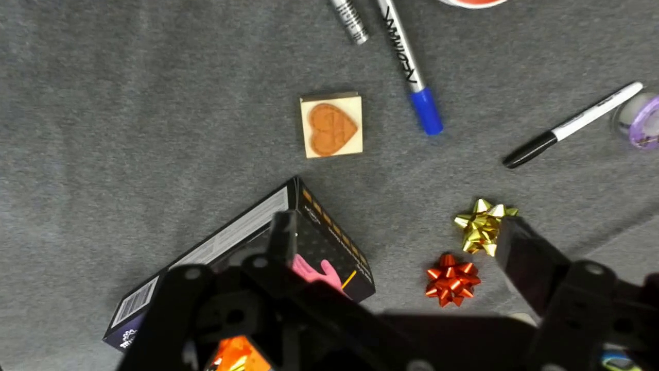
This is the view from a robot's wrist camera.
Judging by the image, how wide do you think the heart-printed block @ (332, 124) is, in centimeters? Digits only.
4.1
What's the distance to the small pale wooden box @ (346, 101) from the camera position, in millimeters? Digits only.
323
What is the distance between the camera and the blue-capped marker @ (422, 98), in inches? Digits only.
13.0
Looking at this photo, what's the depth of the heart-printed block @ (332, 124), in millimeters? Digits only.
327
